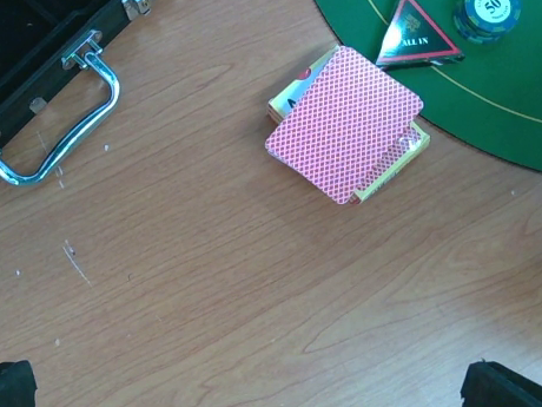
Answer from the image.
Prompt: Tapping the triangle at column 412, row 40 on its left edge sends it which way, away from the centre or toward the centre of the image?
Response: Away from the centre.

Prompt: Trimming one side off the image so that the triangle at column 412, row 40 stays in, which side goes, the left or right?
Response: Left.

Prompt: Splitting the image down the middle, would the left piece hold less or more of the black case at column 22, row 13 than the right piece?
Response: More.

